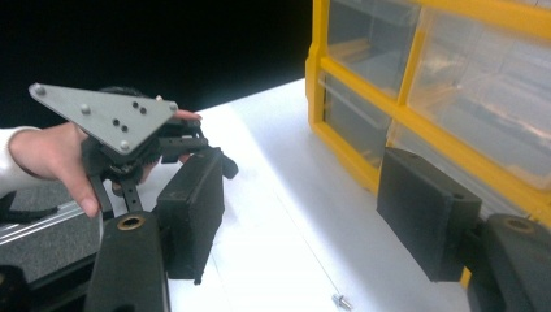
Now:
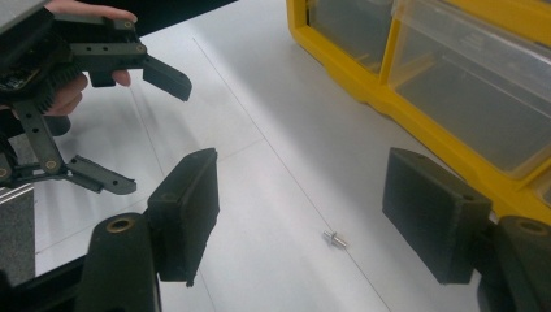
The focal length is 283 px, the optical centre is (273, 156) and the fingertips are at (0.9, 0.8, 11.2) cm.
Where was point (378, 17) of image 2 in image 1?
[377, 127]
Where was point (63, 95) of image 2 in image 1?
[147, 174]
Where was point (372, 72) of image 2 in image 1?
[373, 166]
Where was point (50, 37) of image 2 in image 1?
[151, 135]
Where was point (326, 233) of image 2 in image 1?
[335, 295]
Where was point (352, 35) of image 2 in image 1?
[358, 137]
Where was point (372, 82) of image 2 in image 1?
[373, 174]
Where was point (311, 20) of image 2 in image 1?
[326, 117]
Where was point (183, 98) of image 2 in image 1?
[231, 179]
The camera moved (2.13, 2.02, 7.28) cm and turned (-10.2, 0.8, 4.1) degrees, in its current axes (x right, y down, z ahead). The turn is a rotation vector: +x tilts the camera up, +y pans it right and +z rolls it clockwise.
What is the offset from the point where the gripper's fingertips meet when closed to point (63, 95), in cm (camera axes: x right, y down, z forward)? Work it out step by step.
In image 1: (147, 174)
Lens distortion: small
Corrected for the turn = (147, 174) rotated by (10.2, -0.8, -4.1) degrees = (142, 133)
Parallax in x = 142 - 63 = 79 px
Pixels from centre = 142 - 273 = -131 px
Depth = (focal length · move right - pixels from centre · move ahead) / parallax = (283 · 2.13 - (-131) · 7.28) / 79 = (602.79 - (-953.68)) / 79 = 1556.47 / 79 = 19.7 cm
Right of the camera ≈ -14.9 cm
Down from the camera ≈ -4.3 cm
Offset = (right, down, depth) - fingertips = (-14.9, -4.3, 19.7) - (0.9, 0.8, 11.2) = (-15.8, -5.1, 8.5) cm
Would closing now pinch that exact spot? no
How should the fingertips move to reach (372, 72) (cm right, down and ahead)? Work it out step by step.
In image 1: (373, 166)
Lens distortion: small
Corrected for the turn = (373, 166) rotated by (10.2, -0.8, -4.1) degrees = (368, 108)
Parallax in y = 108 - 72 = 36 px
Pixels from centre = 108 - 156 = -48 px
Depth = (focal length · move down - pixels from centre · move ahead) / parallax = (283 · 2.02 - (-48) · 7.28) / 36 = (571.66 - (-349.44)) / 36 = 921.1 / 36 = 25.6 cm
Right of the camera = (x - centre x) · depth / focal length = (372 - 273) · 25.6 / 283 = 9.0 cm
Down from the camera = (y - centre y) · depth / focal length = (72 - 156) · 25.6 / 283 = -7.6 cm
Offset = (right, down, depth) - fingertips = (9.0, -7.6, 25.6) - (0.9, 0.8, 11.2) = (8.1, -8.4, 14.4) cm
Would closing now pinch that exact spot? no
